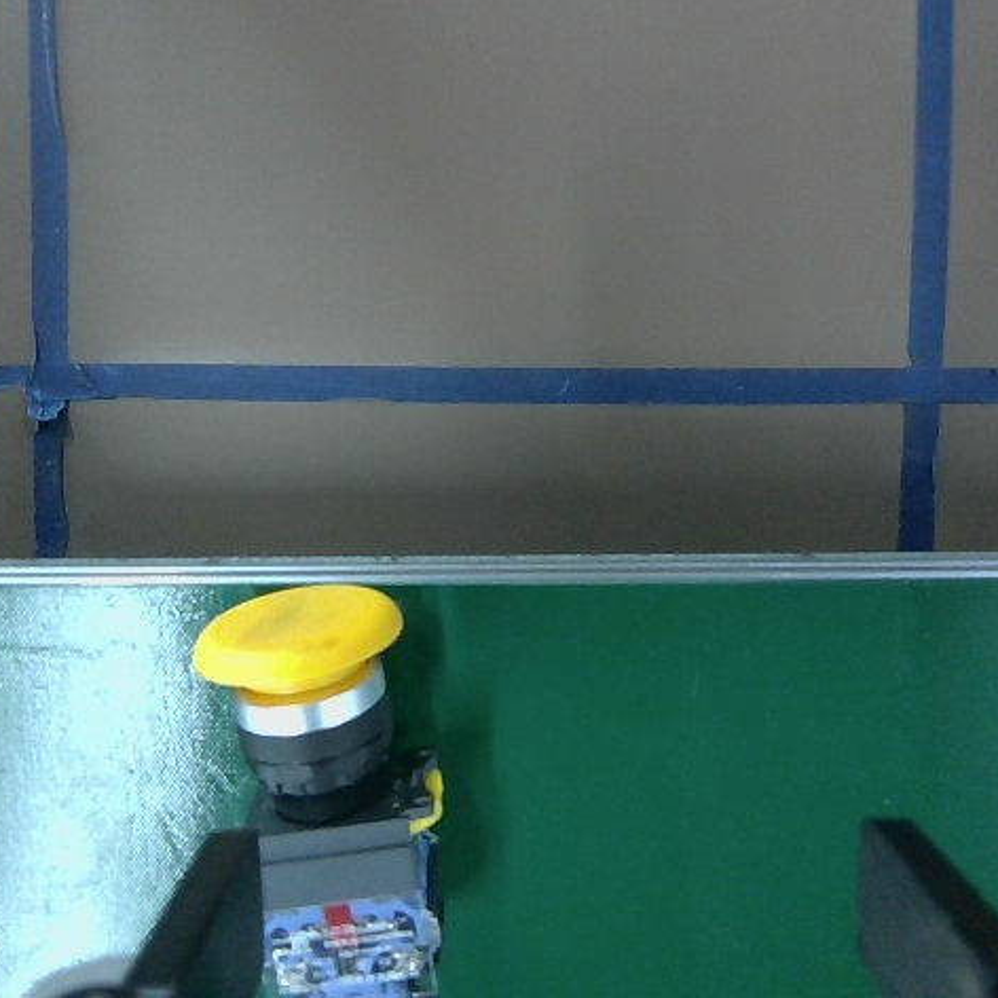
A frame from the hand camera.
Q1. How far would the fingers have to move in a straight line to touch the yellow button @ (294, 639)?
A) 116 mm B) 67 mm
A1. B

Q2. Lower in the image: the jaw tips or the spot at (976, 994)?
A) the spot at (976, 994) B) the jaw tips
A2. A

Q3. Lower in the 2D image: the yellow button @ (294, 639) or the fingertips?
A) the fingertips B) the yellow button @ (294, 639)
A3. A

